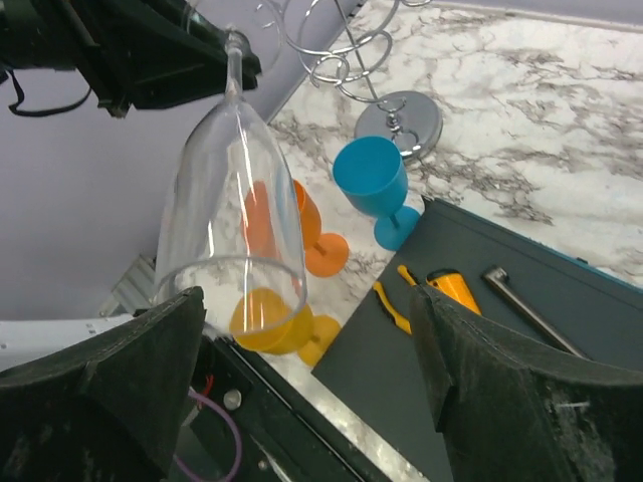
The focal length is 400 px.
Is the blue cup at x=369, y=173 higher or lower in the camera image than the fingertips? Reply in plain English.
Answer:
In the camera image, the blue cup at x=369, y=173 appears higher than the fingertips.
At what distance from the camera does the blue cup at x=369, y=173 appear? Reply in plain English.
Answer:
I'd say 0.512 m.
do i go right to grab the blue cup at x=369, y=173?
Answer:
Yes.
